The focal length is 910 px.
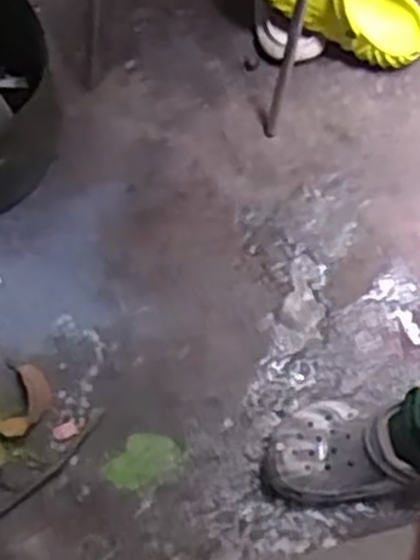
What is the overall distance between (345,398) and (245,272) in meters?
0.23

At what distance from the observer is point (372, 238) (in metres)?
1.29

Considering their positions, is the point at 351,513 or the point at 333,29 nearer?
the point at 351,513

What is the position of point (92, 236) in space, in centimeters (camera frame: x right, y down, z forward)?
(-16.4, -6.0, 128.1)

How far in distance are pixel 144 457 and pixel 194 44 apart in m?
0.64

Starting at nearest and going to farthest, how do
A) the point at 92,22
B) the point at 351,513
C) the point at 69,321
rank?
the point at 351,513 → the point at 69,321 → the point at 92,22

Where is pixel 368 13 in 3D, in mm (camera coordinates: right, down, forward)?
(226, -377, 1306)

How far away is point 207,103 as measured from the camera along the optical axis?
1.36 meters

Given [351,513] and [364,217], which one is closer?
[351,513]

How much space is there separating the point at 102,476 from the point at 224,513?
16.4 centimetres

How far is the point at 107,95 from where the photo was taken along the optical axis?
53.43 inches

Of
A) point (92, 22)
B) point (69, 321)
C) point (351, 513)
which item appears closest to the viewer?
point (351, 513)

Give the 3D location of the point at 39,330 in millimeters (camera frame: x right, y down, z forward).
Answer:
(-232, 69, 1241)

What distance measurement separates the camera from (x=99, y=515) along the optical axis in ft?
3.75

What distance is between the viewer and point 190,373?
3.975 feet

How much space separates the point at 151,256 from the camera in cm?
127.4

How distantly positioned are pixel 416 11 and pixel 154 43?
1.291 ft

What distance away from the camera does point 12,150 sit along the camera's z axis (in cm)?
115.8

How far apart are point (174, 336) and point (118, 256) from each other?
14.3 centimetres

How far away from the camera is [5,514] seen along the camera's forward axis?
114.0cm

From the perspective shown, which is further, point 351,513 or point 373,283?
point 373,283

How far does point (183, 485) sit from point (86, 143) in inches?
20.01

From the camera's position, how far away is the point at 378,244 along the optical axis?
1284mm
